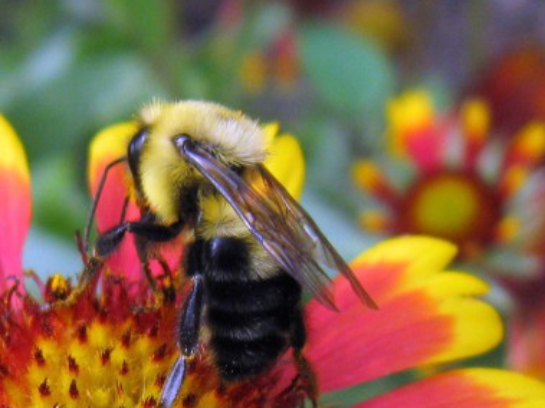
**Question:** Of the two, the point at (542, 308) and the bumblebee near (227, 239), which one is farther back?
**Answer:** The point at (542, 308) is further away.

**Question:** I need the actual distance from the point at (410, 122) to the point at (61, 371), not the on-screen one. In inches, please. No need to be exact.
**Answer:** Roughly 3 in in a straight line.

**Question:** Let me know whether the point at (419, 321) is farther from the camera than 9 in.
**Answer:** no

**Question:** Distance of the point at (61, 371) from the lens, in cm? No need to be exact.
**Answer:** 10 cm from the camera.

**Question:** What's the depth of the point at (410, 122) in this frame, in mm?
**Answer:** About 158 mm.

